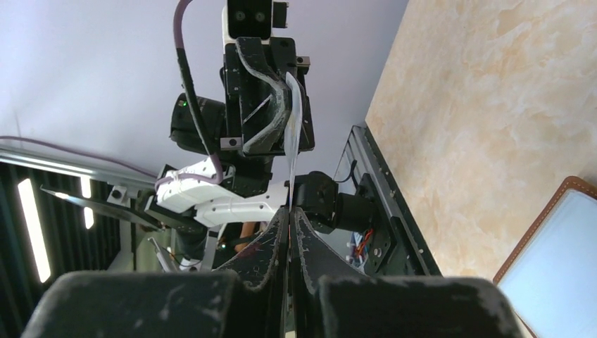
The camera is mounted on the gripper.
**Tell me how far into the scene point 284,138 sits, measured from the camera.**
Its depth is about 0.220 m.

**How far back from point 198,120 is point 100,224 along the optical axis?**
That's about 2.905 m.

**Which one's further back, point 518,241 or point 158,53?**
Point 158,53 is farther.

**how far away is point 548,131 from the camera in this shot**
0.234 m.

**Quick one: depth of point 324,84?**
The depth is 0.717 m.

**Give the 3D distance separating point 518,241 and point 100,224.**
It's about 3.777 m.

